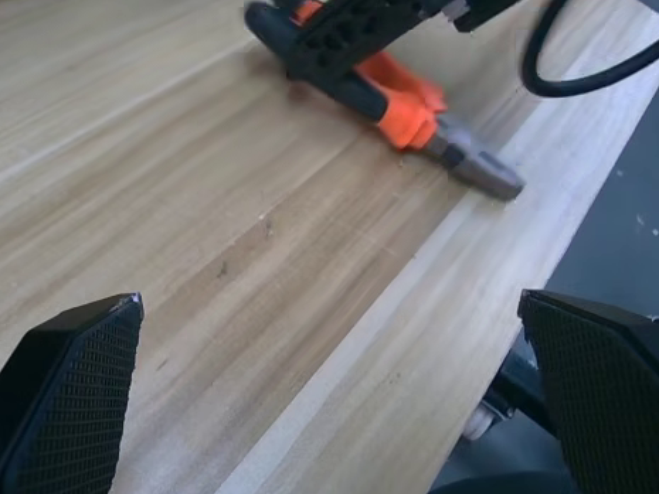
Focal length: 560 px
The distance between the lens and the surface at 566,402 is 9 cm.
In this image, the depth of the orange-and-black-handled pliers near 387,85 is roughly 27 cm.
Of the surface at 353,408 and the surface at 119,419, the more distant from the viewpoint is the surface at 353,408.
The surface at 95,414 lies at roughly 8 cm from the camera.
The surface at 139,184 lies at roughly 22 cm from the camera.
